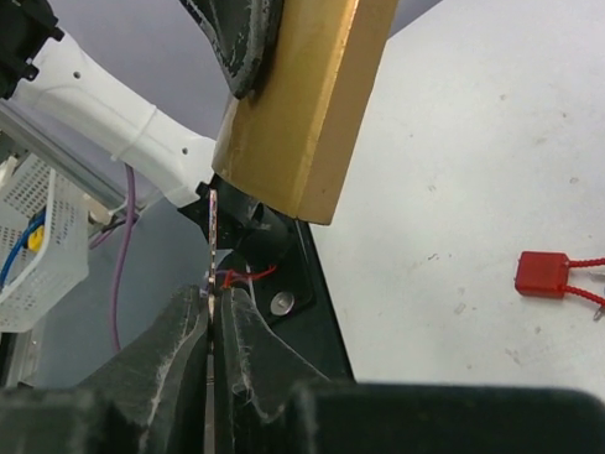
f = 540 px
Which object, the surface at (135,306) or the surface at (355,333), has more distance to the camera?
surface at (135,306)

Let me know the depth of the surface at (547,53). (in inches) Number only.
23.1

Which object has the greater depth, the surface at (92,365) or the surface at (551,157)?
surface at (92,365)

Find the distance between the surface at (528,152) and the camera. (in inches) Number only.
20.9

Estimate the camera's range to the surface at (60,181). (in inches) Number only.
34.3

